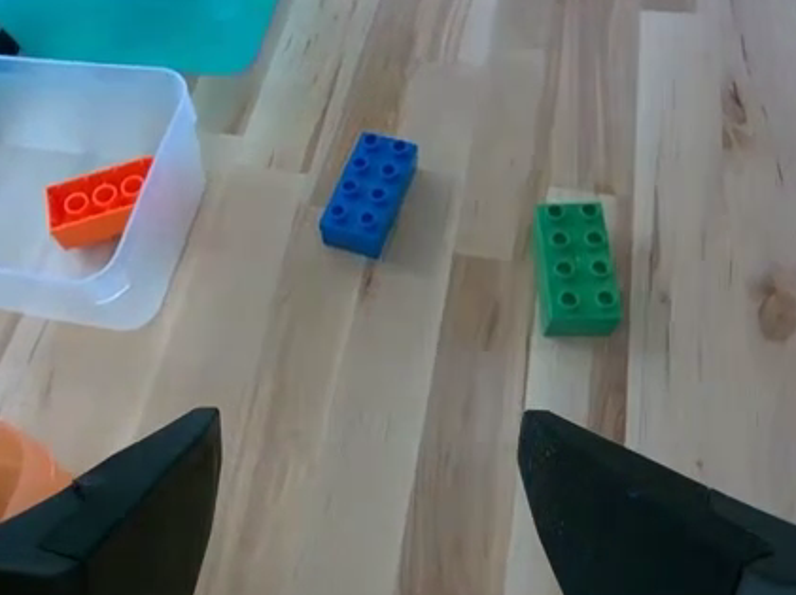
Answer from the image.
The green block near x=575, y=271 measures 3.4 cm across.
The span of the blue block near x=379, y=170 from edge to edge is 3.4 cm.
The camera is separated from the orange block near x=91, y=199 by 33.5 cm.
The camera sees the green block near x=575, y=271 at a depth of 28.1 cm.
